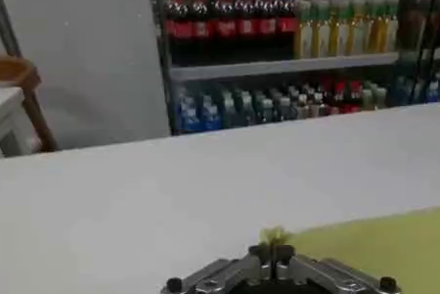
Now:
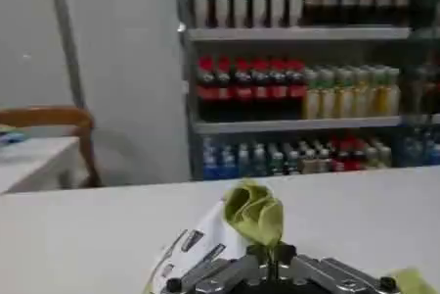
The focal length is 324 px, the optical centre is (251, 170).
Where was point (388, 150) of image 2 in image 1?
[384, 91]
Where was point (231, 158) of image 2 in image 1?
[214, 108]
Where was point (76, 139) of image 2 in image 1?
[17, 90]
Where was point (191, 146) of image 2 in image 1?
[169, 96]
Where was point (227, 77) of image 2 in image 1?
[205, 9]
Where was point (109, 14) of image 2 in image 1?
out of view
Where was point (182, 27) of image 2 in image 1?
out of view
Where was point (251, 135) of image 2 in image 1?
[233, 82]
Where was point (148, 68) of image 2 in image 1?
[98, 5]
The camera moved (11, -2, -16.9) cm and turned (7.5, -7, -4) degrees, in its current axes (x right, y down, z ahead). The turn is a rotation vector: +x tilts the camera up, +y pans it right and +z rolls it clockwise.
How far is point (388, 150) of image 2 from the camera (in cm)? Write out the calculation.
Match in image 1: (384, 91)
Lens distortion: small
Corrected for the turn = (384, 91) rotated by (-7.5, 7, 4) degrees = (433, 143)
Disparity in x = 433 − 388 = 45 px
Pixels from centre = 433 − 251 = 182 px
Depth = (focal length × move right − pixels from centre × move ahead) / disparity = (324 × 11 − 182 × (-16.9)) / 45 = (3564 − (-3075.8)) / 45 = 6639.8 / 45 = 147.6 cm
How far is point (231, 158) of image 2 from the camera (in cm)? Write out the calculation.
Match in image 1: (214, 108)
Lens distortion: small
Corrected for the turn = (214, 108) rotated by (-7.5, 7, 4) degrees = (257, 150)
Disparity in x = 257 − 231 = 26 px
Pixels from centre = 257 − 251 = 6 px
Depth = (focal length × move right − pixels from centre × move ahead) / disparity = (324 × 11 − 6 × (-16.9)) / 26 = (3564 − (-101.4)) / 26 = 3665.4 / 26 = 141.0 cm
